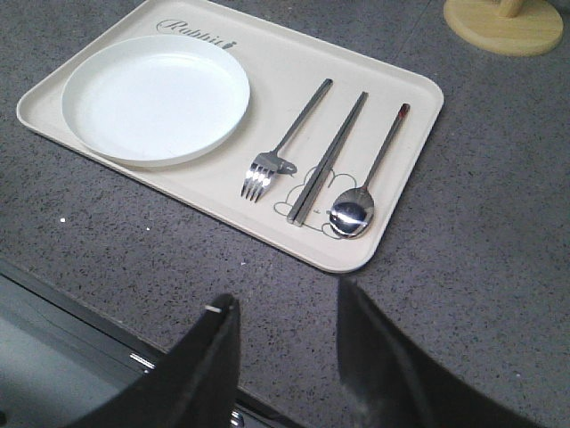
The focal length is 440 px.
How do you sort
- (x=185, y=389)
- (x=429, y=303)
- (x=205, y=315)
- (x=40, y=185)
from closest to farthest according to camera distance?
1. (x=185, y=389)
2. (x=205, y=315)
3. (x=429, y=303)
4. (x=40, y=185)

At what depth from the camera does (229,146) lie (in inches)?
16.88

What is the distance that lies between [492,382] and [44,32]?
1.913 feet

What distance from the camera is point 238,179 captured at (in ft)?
1.34

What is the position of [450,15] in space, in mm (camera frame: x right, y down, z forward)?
(215, -240, 566)

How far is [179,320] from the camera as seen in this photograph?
333mm

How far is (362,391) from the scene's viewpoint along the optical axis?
90 millimetres

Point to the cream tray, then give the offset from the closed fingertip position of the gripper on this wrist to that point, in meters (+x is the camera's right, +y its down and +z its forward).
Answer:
[267,54], offset (-0.020, -0.205, 0.395)

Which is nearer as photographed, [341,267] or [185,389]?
[185,389]

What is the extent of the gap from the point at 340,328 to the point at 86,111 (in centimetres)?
41.4

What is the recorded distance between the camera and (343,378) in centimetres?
10.8

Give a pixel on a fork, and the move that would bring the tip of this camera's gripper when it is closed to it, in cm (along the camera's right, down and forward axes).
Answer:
(266, 163), offset (-1.8, -7.0, 29.5)

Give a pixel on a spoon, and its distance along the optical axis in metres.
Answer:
(365, 182), 0.407 metres

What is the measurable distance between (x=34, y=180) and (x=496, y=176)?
431mm

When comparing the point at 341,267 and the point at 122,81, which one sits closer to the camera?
the point at 341,267

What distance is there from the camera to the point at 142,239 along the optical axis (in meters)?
0.37

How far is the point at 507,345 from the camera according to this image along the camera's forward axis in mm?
331

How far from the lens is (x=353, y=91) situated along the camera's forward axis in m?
0.48

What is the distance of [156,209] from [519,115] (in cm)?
38.8

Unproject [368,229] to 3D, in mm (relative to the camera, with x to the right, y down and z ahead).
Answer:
(75, 23, 381)

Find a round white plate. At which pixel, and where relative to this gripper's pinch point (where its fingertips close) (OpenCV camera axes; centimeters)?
(156,97), offset (-13.4, -14.2, 34.3)
